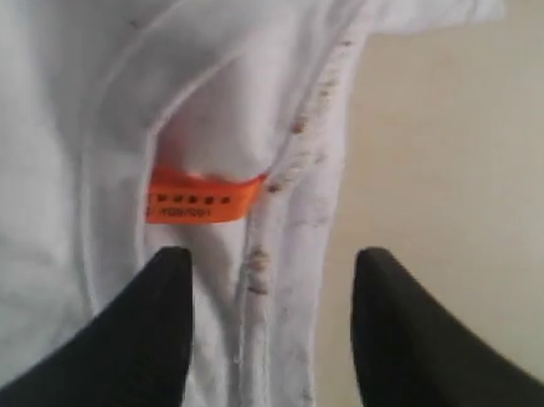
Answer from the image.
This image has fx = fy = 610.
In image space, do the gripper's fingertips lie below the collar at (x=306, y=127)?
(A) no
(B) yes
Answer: B
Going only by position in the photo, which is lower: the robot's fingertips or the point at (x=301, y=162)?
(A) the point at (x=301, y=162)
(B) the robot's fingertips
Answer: B
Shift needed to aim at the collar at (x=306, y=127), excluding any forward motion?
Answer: 0.5 in to the right / 0.0 in up
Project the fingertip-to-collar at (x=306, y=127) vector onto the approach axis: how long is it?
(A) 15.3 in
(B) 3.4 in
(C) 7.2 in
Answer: B
